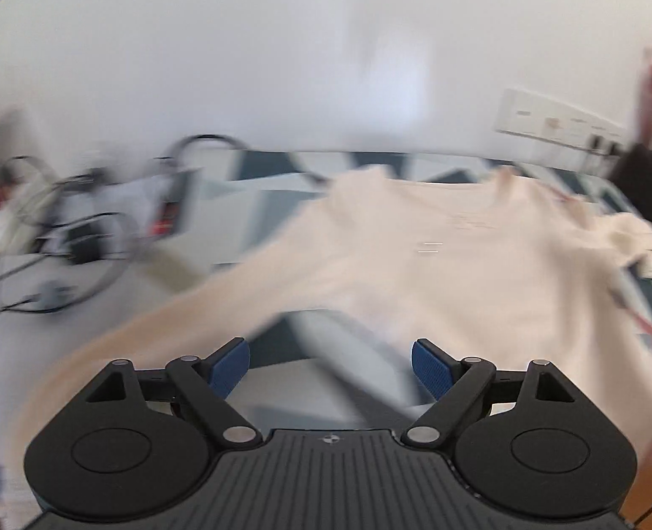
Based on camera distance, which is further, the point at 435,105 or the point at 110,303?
the point at 435,105

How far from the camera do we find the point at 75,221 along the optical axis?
38.2 centimetres

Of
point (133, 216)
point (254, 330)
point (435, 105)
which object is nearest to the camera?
point (254, 330)

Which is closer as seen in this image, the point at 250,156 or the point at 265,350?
the point at 265,350

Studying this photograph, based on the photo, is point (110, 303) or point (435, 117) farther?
point (435, 117)

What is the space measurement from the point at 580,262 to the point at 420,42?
0.40 m

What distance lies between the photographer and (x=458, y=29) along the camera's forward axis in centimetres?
35.6

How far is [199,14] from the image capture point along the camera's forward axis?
31.1 cm

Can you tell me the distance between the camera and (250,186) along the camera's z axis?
439 millimetres

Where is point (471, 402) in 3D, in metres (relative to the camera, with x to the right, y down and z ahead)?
(0.038, 0.036, 0.070)

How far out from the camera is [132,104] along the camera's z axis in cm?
39.1

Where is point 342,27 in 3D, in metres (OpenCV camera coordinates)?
(0.023, -0.344, 0.358)

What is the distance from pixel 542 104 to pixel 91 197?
33.10 inches

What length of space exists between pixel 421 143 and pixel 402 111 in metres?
0.07

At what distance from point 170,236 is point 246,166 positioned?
170 mm

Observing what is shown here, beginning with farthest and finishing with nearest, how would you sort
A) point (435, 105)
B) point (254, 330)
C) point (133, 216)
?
1. point (435, 105)
2. point (133, 216)
3. point (254, 330)

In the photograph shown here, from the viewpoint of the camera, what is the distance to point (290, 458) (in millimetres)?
53

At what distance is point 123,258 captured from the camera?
34.1 cm

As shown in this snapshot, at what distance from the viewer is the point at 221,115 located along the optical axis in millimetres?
443

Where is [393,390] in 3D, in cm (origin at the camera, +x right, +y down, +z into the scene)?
(5.7, 10.8, 24.9)

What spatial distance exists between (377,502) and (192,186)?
0.47m

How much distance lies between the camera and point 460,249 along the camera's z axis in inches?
13.76

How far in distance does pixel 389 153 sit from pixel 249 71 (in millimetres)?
270
